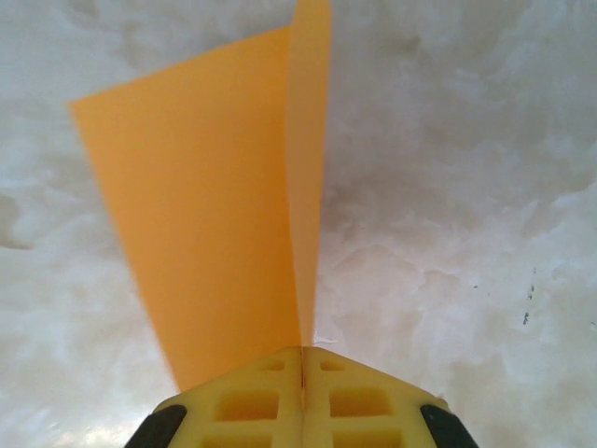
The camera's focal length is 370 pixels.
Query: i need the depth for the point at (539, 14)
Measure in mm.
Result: 192
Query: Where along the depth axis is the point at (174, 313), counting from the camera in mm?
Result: 172
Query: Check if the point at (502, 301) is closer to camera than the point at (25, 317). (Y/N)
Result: N
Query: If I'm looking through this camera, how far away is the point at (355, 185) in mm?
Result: 181
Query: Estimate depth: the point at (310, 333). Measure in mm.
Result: 180
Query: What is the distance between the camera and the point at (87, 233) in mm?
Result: 167
